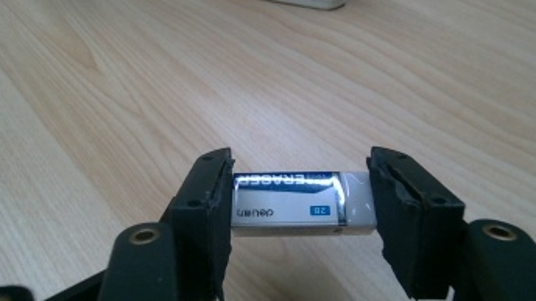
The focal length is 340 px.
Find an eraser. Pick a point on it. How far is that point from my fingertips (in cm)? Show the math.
Where the fingertips would meet: at (300, 169), depth ≈ 11.2 cm
Eraser: at (298, 200), depth ≈ 8.5 cm
Ahead = object depth − fingertip depth = 8.5 − 11.2 = -2.7 cm
Right of the fingertips ≈ -0.3 cm
Down from the fingertips ≈ 0.6 cm
Distance = √(ahead² + right² + down²) = √((-2.7)² + (-0.3)² + 0.6²) = 2.8 cm
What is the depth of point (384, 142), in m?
0.164
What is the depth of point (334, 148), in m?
0.162
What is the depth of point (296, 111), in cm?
17.5
